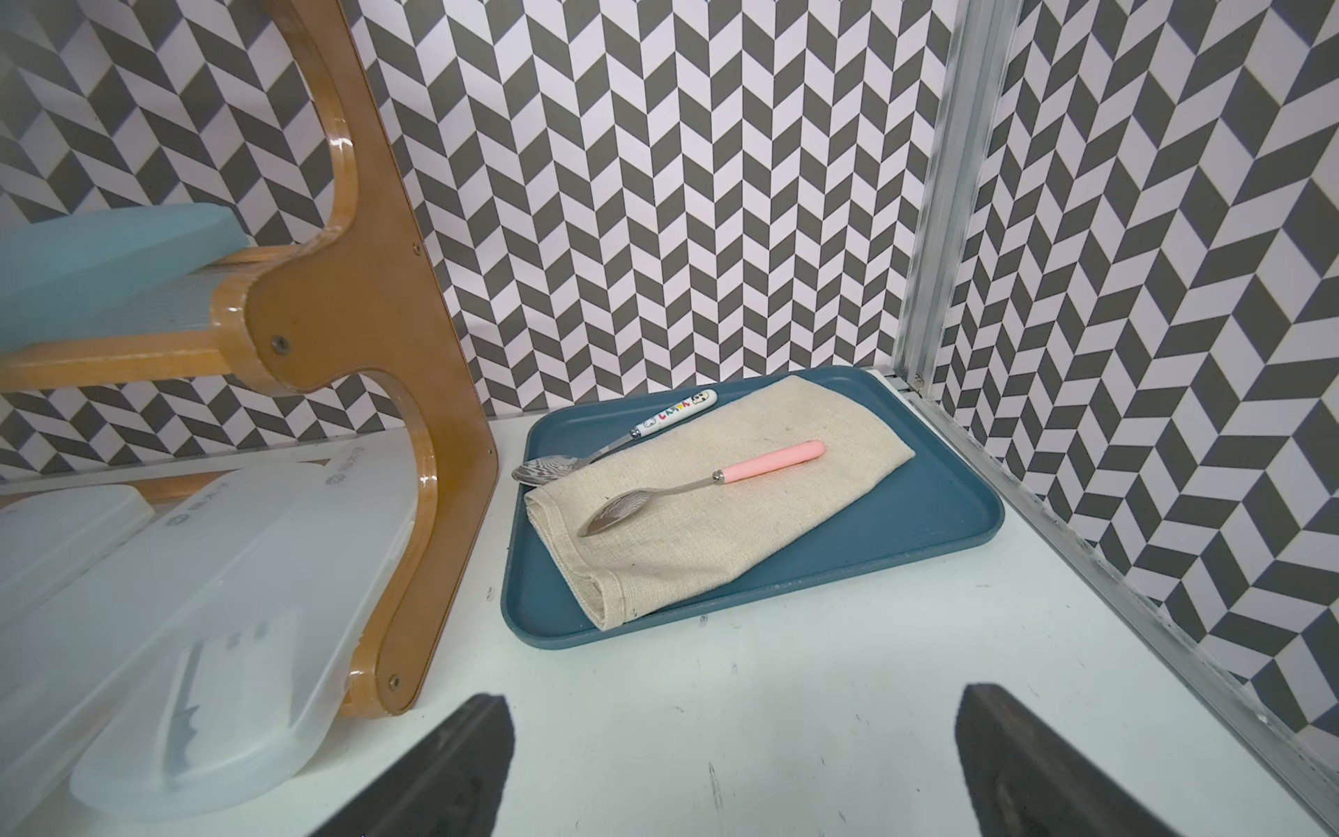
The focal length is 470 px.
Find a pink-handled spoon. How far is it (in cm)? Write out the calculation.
Location: (769, 461)
Edges: (587, 520), (820, 441)
Size in the image = sqrt((820 - 587)**2 + (520 - 441)**2) = 246 px
Actual size ~ 17.7 cm
Depth = focal length * actual size / size in the image = 470 * 17.7 / 246 = 33.8 cm
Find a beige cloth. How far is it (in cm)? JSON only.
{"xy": [725, 550], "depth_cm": 28.0}
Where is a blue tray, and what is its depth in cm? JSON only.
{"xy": [942, 536], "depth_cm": 29.9}
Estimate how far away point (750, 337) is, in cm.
49.0
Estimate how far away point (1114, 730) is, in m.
0.204
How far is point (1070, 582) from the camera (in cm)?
27.5
